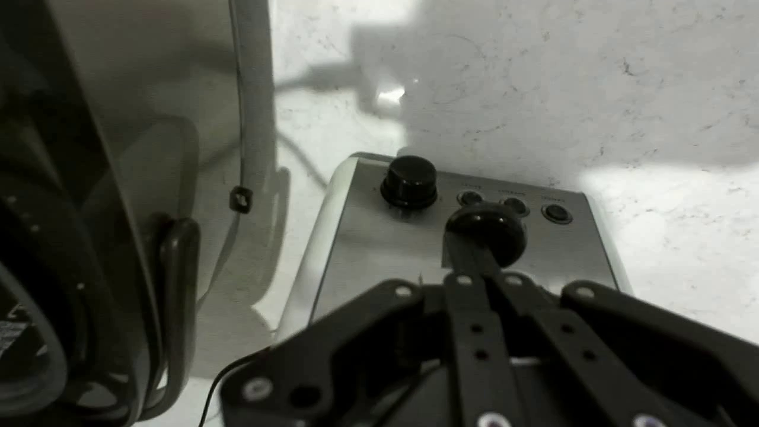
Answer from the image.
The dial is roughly 3 cm across.
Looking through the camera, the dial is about 21 cm away.
